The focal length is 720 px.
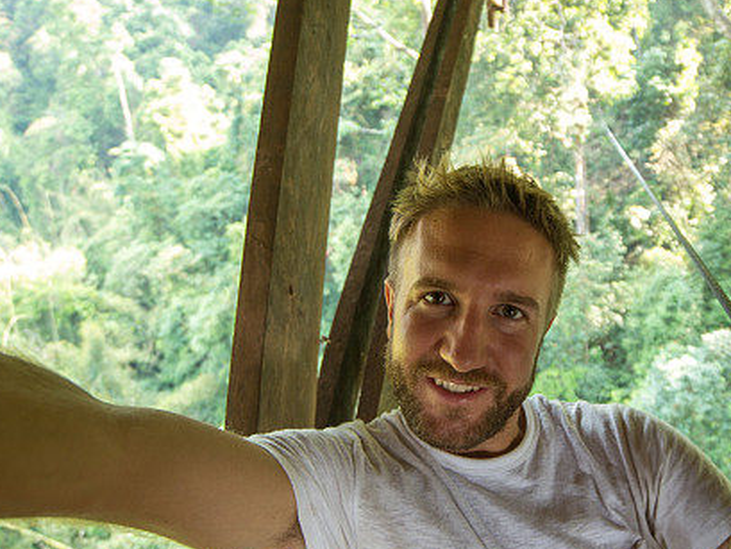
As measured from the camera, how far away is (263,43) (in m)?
18.9

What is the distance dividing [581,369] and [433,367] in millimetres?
10961

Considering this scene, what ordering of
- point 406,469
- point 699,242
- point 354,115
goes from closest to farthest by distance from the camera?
1. point 406,469
2. point 699,242
3. point 354,115

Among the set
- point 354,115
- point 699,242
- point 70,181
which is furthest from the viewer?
point 70,181

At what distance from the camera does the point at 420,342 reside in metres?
1.32

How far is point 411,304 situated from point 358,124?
14.6 metres

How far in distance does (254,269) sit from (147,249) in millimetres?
16714

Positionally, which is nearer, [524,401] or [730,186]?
[524,401]

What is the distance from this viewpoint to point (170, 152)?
1870 centimetres

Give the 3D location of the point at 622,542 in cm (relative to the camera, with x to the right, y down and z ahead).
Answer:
(45, 47, 119)

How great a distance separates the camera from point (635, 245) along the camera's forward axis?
1356cm

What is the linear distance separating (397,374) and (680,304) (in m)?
11.2

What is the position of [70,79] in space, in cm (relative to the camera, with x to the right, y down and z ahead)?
(-862, -573, 2389)

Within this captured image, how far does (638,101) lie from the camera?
14550 millimetres

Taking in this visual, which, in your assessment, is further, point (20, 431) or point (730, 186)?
point (730, 186)

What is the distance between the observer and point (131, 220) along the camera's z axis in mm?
18754

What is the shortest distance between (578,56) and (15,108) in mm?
17968

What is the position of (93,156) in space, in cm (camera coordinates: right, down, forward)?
(-737, -319, 2188)

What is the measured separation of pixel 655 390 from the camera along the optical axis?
9596 mm

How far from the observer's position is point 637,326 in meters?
11.7

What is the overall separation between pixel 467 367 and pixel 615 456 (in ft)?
1.12

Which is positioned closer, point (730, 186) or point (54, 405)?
point (54, 405)

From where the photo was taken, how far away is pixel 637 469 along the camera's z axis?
4.14 feet
